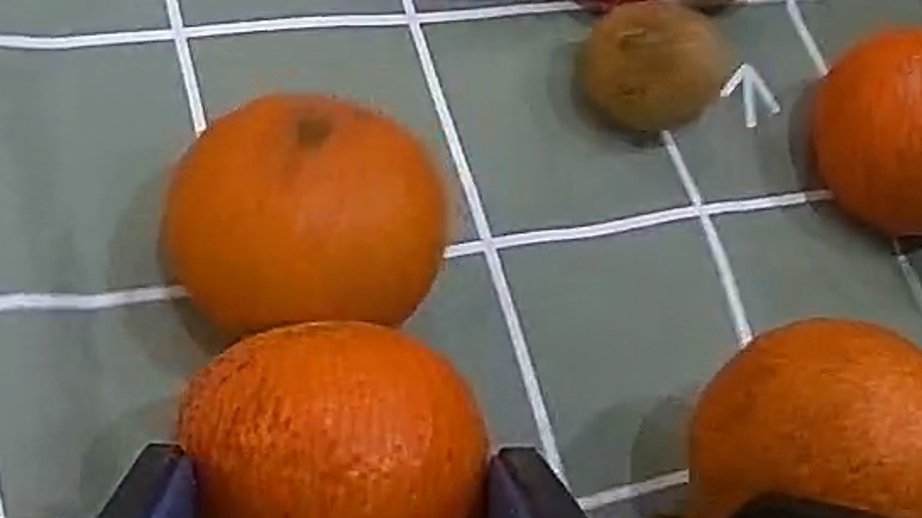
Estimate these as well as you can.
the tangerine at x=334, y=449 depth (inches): 5.6
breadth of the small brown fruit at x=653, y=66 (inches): 1.1
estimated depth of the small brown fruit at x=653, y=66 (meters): 0.233
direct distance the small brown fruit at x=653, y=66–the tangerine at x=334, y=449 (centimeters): 11.9
